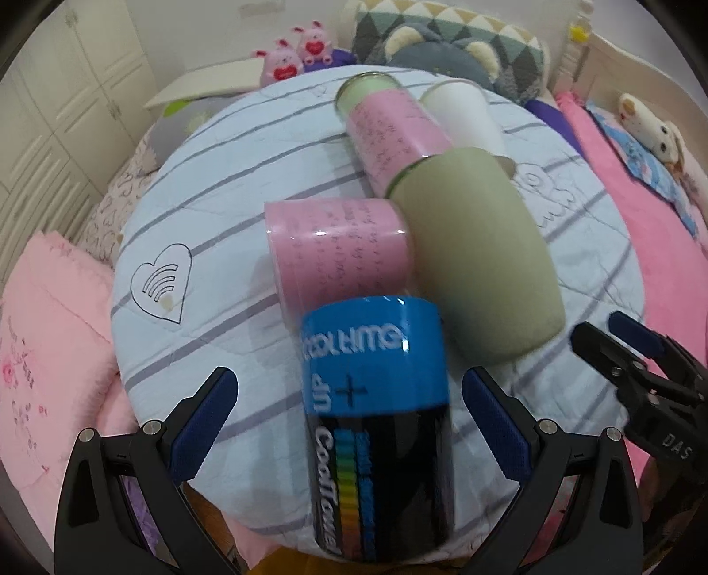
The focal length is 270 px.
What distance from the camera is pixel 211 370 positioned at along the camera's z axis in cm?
14.7

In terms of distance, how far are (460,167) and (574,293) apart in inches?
5.57

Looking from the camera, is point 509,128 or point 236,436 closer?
point 236,436

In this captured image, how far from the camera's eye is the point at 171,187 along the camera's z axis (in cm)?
21.4

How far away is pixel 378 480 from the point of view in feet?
0.247

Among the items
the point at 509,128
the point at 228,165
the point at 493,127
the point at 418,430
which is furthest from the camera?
the point at 509,128

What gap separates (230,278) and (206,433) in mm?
115

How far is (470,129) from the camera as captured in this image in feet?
0.531

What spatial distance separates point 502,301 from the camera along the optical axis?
10.4cm

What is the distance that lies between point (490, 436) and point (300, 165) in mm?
229

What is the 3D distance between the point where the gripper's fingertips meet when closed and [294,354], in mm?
38

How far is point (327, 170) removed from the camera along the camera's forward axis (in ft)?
0.688

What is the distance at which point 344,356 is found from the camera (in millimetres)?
93

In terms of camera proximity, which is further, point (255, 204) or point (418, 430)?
point (255, 204)

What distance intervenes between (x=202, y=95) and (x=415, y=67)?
87.6 centimetres

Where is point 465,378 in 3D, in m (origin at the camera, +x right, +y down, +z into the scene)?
(0.050, 0.038, 0.105)

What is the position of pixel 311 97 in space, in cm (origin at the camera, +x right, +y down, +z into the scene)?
(-4.4, -23.5, 26.8)

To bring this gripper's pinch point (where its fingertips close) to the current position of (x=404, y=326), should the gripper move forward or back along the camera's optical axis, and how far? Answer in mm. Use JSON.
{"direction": "back", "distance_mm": 35}

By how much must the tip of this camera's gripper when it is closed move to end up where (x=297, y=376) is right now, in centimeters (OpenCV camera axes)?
(-2.8, 1.3, 1.6)

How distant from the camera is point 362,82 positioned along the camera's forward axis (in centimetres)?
17.6

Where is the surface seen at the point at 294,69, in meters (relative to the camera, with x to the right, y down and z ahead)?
(-0.126, -0.525, 0.478)

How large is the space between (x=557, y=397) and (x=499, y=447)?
0.346ft

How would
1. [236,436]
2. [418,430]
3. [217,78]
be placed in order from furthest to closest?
[217,78] > [236,436] > [418,430]

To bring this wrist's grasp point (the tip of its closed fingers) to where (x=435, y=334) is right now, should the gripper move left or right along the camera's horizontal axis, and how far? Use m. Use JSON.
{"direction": "right", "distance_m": 0.034}

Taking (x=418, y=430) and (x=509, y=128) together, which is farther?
(x=509, y=128)

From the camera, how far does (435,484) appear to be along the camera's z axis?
0.246ft

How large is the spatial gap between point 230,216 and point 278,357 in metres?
0.117
